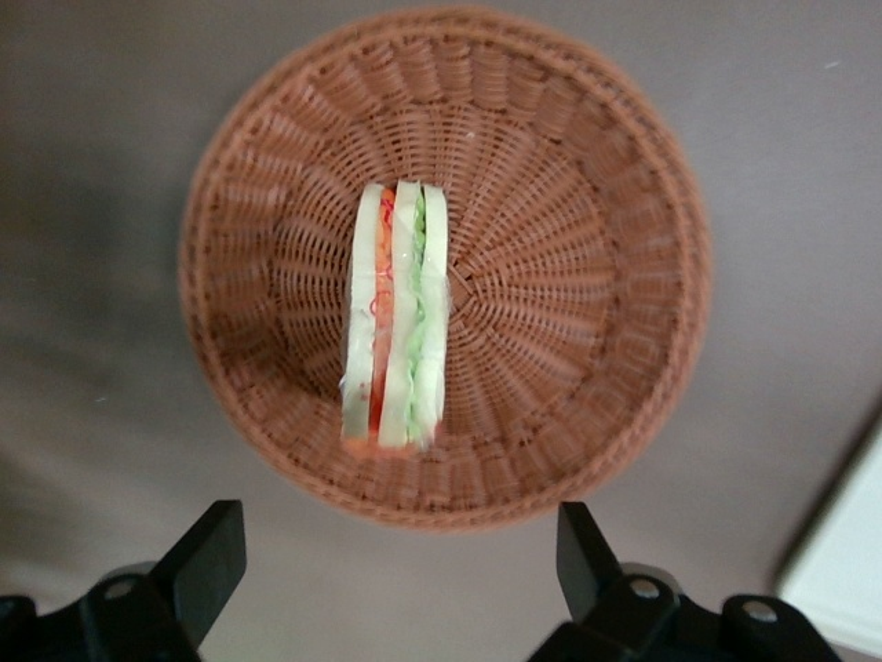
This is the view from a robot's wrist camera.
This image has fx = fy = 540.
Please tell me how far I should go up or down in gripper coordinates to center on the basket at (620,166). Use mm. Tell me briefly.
Move the gripper 123 millimetres up.

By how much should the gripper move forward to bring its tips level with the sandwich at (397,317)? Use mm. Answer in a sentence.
Looking down the gripper's axis, the fingertips are behind the sandwich at (397,317) by 106 millimetres.

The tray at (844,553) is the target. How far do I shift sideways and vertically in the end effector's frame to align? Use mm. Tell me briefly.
It's 305 millimetres to the right and 141 millimetres down.

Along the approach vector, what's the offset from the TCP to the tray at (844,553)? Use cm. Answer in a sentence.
In the pointing direction, the distance still to close between the jaws and the tray at (844,553) is 20.3 centimetres.

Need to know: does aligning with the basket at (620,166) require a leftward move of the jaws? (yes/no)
no

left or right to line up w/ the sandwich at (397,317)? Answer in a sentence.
For alignment with the sandwich at (397,317), the direction of travel is left.

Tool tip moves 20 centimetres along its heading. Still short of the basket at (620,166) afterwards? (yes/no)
no

